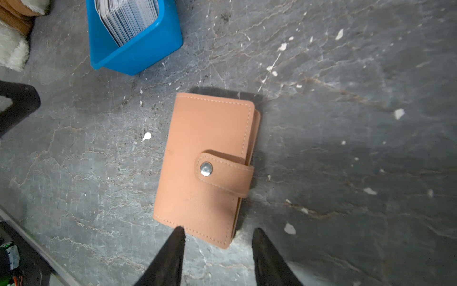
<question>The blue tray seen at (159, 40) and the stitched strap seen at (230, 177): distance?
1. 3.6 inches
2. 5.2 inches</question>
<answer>2</answer>
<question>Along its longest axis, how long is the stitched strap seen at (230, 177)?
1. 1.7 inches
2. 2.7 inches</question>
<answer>1</answer>
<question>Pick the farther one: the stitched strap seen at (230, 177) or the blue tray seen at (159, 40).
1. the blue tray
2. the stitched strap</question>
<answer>1</answer>
